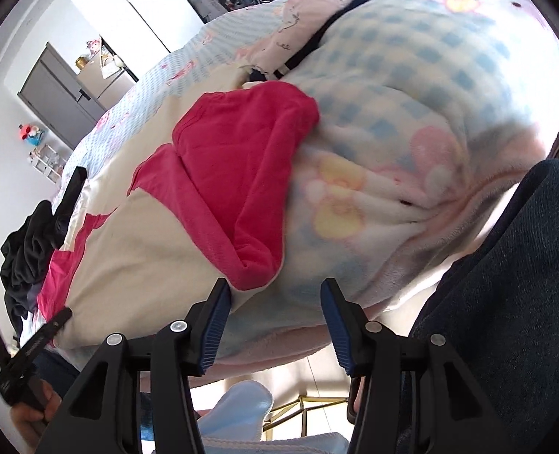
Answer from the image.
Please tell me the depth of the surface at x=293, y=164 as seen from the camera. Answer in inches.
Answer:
5.6in
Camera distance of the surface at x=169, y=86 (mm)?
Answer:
625mm
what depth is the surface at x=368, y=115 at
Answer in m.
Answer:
0.128m
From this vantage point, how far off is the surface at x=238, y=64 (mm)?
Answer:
397mm
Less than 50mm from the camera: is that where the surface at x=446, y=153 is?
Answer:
no
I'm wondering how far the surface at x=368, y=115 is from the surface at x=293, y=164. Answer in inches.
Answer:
2.4in
